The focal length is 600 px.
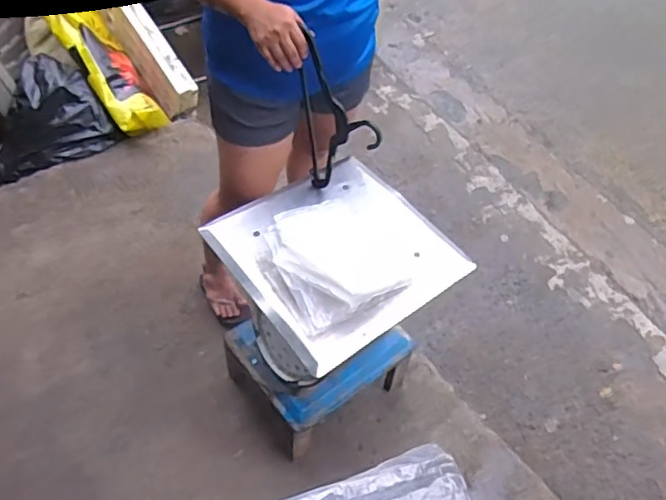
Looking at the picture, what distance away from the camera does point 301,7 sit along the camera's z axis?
1066 mm

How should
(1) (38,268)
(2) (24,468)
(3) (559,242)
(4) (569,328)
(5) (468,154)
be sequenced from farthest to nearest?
1. (5) (468,154)
2. (3) (559,242)
3. (4) (569,328)
4. (1) (38,268)
5. (2) (24,468)

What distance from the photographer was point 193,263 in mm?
1677

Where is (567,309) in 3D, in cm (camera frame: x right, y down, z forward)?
(73.8, 18.7, 188.4)

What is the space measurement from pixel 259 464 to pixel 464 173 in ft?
4.358

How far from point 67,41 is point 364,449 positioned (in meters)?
1.586

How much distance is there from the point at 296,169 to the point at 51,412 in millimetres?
841

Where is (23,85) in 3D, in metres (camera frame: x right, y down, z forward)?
(-0.971, -0.517, 1.878)

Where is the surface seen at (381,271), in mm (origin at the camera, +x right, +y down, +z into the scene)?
(89, 39, 1099)

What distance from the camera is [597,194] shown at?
2.204 meters

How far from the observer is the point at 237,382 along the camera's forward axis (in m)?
1.467

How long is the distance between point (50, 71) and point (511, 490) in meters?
1.800

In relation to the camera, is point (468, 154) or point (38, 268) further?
point (468, 154)

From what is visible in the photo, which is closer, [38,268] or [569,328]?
[38,268]

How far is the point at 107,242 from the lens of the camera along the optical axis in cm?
171.5

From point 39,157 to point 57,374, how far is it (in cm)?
75.5

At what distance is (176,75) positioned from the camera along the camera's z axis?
2073 mm

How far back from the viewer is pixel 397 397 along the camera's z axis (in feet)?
4.877

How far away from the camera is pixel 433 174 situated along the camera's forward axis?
218.7 centimetres

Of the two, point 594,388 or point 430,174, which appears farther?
point 430,174

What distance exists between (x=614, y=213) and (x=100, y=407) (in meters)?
1.801

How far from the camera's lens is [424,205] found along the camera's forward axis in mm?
2171

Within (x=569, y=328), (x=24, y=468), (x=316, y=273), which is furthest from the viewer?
(x=569, y=328)
